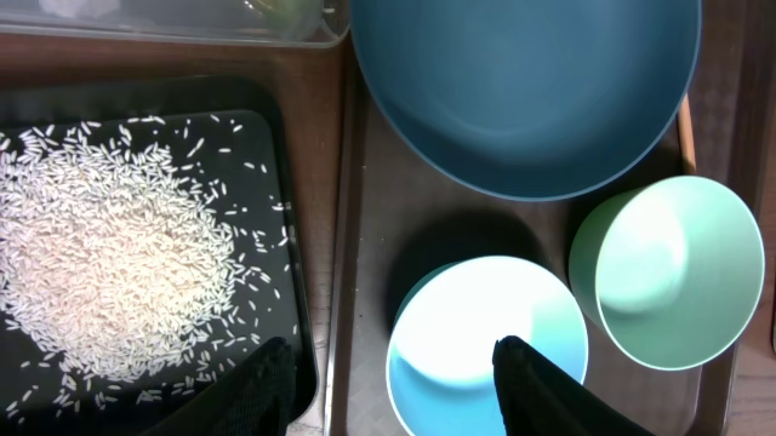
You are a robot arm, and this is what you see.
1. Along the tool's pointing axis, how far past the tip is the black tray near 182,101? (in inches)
6.3 in.
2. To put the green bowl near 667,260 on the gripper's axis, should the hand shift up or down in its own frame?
To aim directly at the green bowl near 667,260, the end effector must shift, in its own frame, down.
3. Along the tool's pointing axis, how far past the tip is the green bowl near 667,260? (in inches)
6.7 in.
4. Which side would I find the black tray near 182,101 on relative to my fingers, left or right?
It's left for the black tray near 182,101.
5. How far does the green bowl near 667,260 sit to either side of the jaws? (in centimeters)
20.0 cm right to line up with the green bowl near 667,260.
